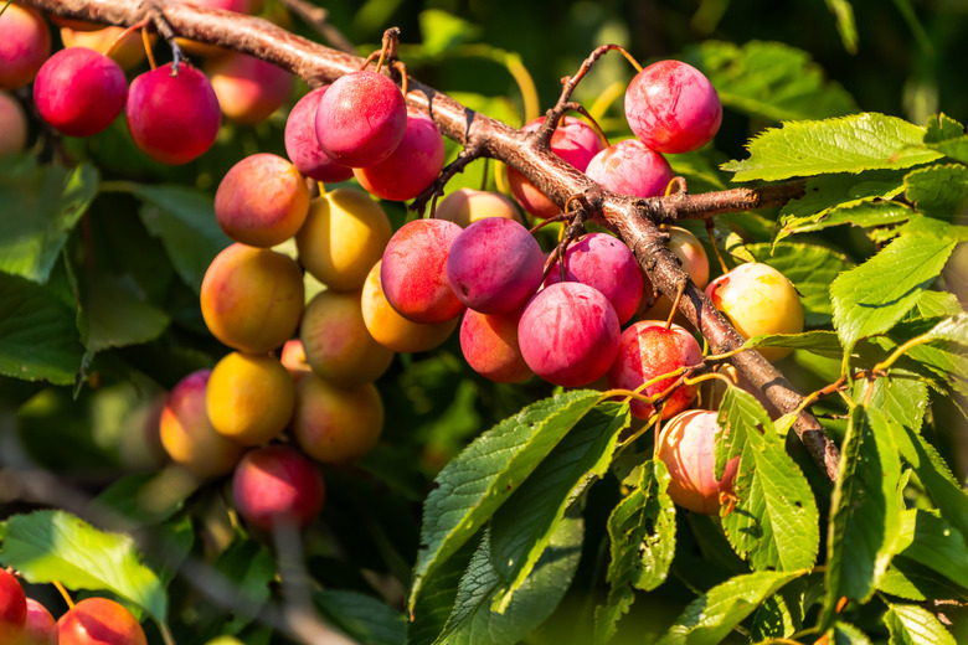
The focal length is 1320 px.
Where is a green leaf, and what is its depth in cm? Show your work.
Location: (832, 146)
Endpoints: (720, 166), (923, 137)
Size in the image = √((923 − 720)² + (166 − 137)²) = 205 px
Actual size ≈ 5.4 cm
Depth = focal length × actual size / size in the image = 1320 × 5.4 / 205 = 34.8 cm
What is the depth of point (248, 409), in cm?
45.0
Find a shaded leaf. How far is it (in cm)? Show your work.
Location: (492, 476)
Endpoints: (410, 605), (578, 390)
Size in the image = √((578 − 410)² + (605 − 390)²) = 273 px
Actual size ≈ 6.8 cm
Depth = focal length × actual size / size in the image = 1320 × 6.8 / 273 = 32.9 cm
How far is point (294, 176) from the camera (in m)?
0.412
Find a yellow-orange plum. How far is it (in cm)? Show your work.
Location: (252, 298)
Endpoints: (237, 244), (266, 351)
Size in the image = √((266 − 237)² + (351 − 244)²) = 111 px
Actual size ≈ 3.7 cm
Depth = focal length × actual size / size in the image = 1320 × 3.7 / 111 = 44.0 cm
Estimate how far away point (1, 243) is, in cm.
46.5
